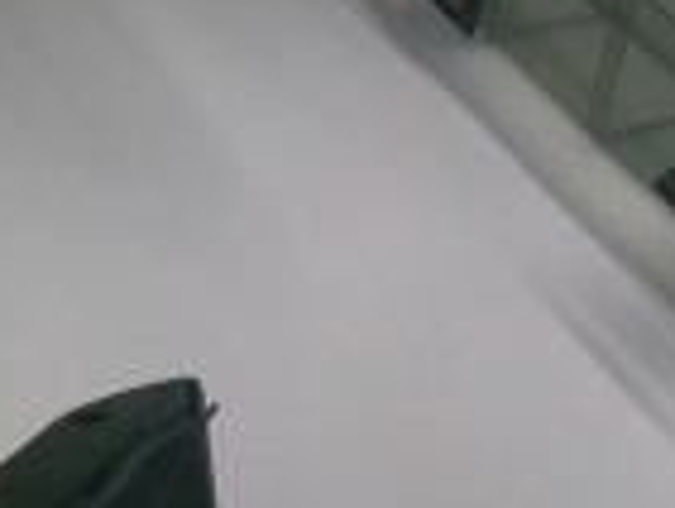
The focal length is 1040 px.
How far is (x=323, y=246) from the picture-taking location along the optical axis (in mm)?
216

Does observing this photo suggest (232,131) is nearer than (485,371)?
No

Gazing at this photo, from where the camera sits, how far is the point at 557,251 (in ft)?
0.721

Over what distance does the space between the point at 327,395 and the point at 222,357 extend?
2.0 centimetres

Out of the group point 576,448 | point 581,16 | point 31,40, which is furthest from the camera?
point 31,40

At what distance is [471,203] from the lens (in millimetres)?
229

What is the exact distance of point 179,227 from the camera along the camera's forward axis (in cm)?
21.8

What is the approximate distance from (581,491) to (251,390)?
0.197ft

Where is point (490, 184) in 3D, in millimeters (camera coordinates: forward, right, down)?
(235, 35, -16)

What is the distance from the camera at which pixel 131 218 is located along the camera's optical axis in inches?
8.60

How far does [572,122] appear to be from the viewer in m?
0.256

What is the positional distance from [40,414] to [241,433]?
32 mm

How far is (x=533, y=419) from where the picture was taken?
0.185m

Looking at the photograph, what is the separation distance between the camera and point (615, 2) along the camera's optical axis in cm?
22.4

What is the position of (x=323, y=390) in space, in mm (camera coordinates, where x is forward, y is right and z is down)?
(188, -2, 24)

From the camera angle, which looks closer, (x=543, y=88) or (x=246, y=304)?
(x=246, y=304)

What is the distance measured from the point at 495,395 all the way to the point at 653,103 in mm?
79

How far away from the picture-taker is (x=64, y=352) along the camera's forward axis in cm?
19.1

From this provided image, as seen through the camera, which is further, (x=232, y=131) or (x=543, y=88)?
(x=543, y=88)

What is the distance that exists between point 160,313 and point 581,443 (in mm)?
80

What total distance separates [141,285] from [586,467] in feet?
0.291

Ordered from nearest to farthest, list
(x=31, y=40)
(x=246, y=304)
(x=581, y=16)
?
(x=246, y=304), (x=581, y=16), (x=31, y=40)

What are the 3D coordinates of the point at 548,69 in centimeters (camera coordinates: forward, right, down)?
(25.8, 5.2, -4.6)
